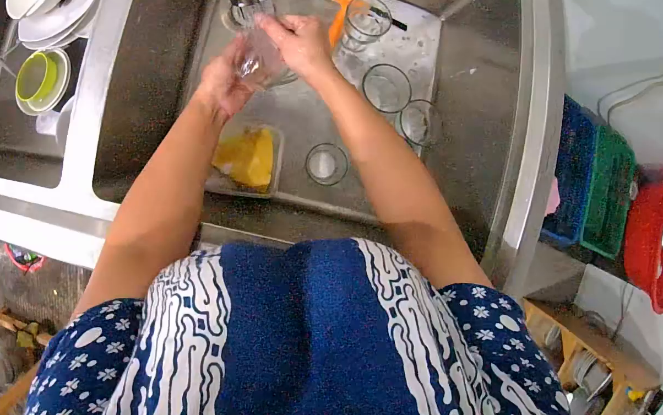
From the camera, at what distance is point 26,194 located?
11.98 inches

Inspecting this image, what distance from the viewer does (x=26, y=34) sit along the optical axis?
1.367 ft

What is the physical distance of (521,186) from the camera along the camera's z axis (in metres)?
0.40

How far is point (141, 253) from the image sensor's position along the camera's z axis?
27.1 centimetres

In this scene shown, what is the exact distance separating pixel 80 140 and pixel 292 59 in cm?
27.1

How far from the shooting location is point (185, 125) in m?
0.35

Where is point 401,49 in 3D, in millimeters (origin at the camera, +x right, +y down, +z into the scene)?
(159, -327, 646)

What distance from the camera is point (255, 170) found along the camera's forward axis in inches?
21.76

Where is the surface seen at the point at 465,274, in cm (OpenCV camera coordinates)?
(12.1, 5.5, 28.2)

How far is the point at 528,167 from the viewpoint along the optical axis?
15.61 inches

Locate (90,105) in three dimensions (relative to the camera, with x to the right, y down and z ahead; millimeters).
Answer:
(-273, -130, 313)

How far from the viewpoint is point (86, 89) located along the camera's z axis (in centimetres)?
30.9

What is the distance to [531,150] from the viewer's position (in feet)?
1.29
